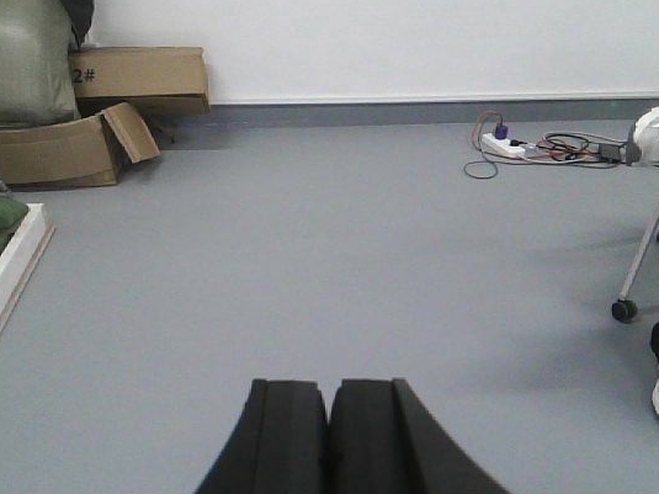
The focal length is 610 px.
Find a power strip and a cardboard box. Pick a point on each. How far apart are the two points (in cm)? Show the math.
Power strip: pixel (492, 145), depth ≈ 257.8 cm
Cardboard box: pixel (160, 79), depth ≈ 232.5 cm
Gap across the image ≈ 133.6 cm
Depth gap = 257.8 − 232.5 = 25.3 cm
Straight-line distance = √(gap across the image² + depth gap²) = √(133.6² + 25.3²) = 136.0 cm
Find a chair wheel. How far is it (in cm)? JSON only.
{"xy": [622, 309], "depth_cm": 161.4}
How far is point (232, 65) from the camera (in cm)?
261.6
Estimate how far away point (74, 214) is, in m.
2.063
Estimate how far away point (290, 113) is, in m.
2.742
